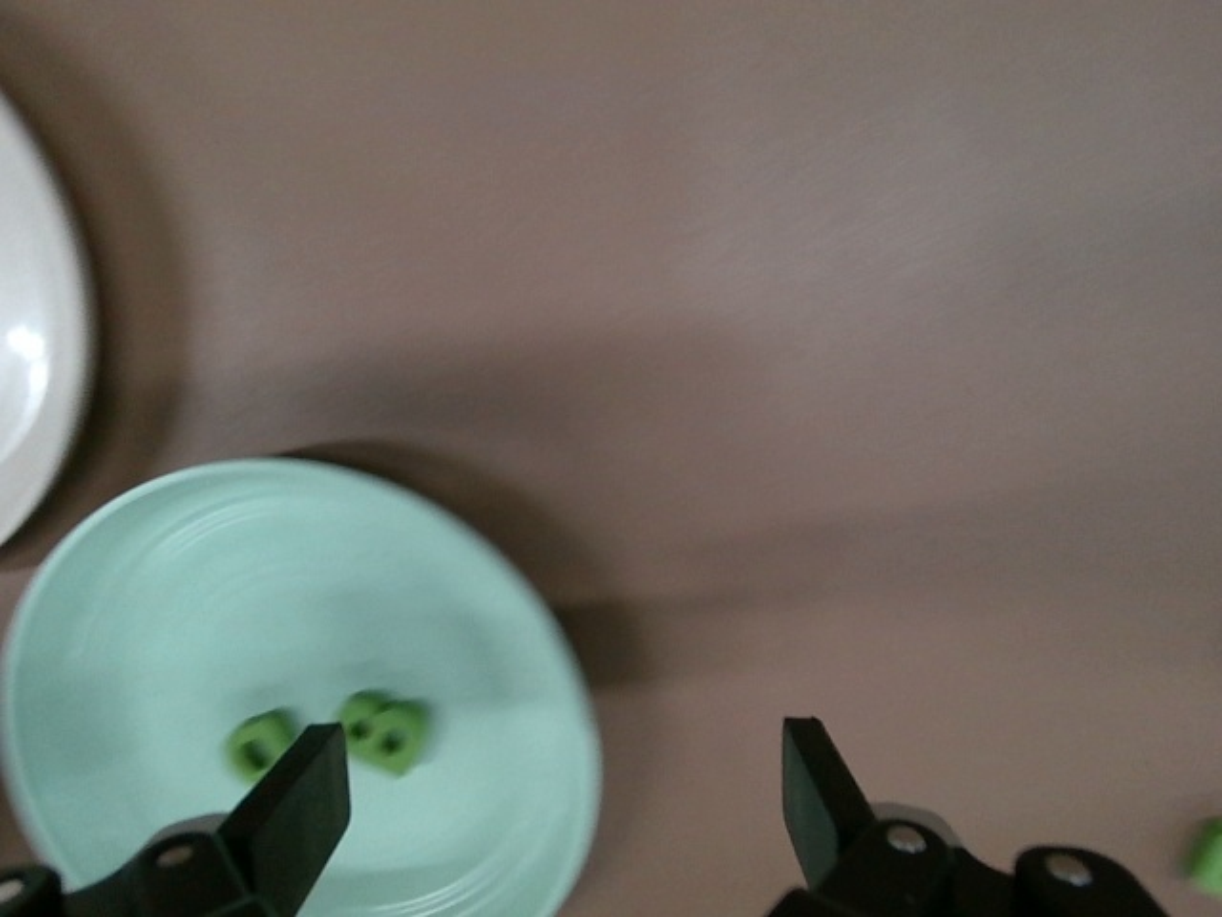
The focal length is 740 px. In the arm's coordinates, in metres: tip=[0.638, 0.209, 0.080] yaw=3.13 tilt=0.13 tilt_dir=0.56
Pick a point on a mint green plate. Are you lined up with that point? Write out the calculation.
Mint green plate: pixel (235, 591)
Going straight down, the gripper lands at: (606, 594)
Error right in the image: about -0.126 m
Error up in the image: about 0.002 m
Image right, in the arm's axes = (cos(yaw), sin(yaw)) = (cos(3.13), sin(3.13)) = (-1.000, 0.012)
Image up, in the arm's axes = (-sin(yaw), cos(yaw)) = (-0.012, -1.000)
Move = error right * image right + error up * image up = -0.126 * (-1.000, 0.012) + 0.002 * (-0.012, -1.000) = (0.126, -0.004) m
Goal = tip + move = (0.638, 0.209) + (0.126, -0.004) = (0.764, 0.205) m
Length of the move = sqrt(0.126^2 + (-0.004)^2) = 0.126 m
Lined up (within 0.02 m)? 0.126 >= 0.02, so no
